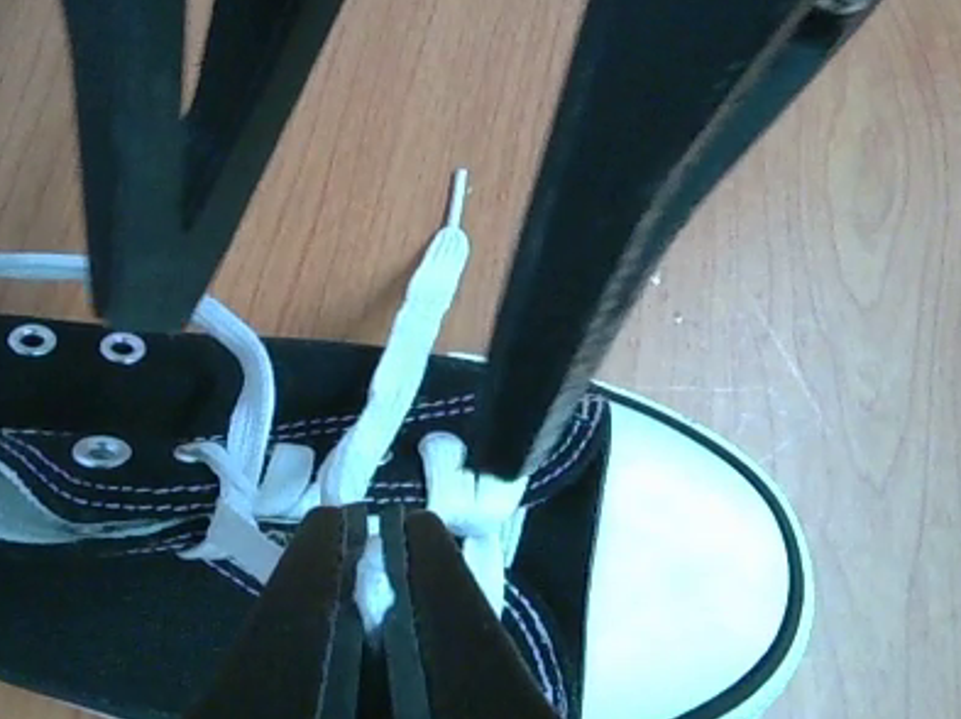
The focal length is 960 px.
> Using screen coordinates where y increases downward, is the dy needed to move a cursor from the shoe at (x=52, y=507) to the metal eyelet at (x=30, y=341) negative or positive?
Negative.
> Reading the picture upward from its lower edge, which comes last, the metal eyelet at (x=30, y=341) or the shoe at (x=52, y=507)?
The metal eyelet.
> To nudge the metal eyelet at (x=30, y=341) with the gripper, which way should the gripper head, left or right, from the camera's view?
Left.
